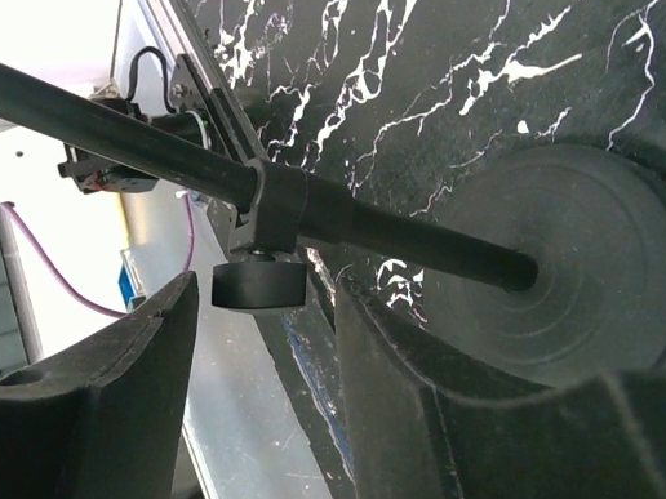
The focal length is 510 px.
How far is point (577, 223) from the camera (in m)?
0.189
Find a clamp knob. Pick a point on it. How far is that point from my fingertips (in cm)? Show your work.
Where the fingertips would meet: pixel (265, 284), depth ≈ 14.9 cm
Clamp knob: pixel (258, 284), depth ≈ 13.3 cm
Forward = object depth − fingertip depth = 13.3 − 14.9 = -1.6 cm
Right of the fingertips ≈ -0.2 cm
Down from the fingertips ≈ -0.2 cm
Straight-line distance = √(forward² + right² + down²) = √((-1.6)² + (-0.2)² + (-0.2)²) = 1.6 cm
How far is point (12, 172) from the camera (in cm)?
43.0
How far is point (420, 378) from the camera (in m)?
0.073
